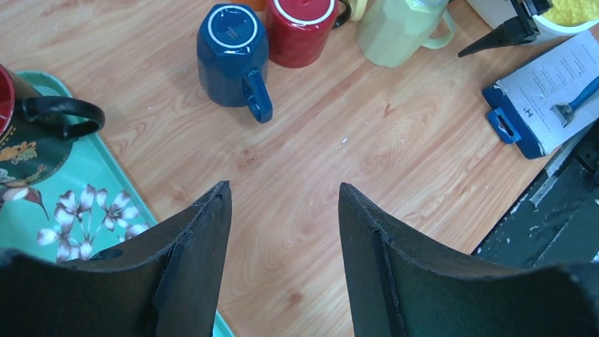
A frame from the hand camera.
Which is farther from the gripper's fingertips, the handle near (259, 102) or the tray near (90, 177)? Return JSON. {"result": "tray"}
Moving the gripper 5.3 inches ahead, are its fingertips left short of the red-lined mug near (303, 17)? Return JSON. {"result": true}
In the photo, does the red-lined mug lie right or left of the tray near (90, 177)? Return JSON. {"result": "right"}
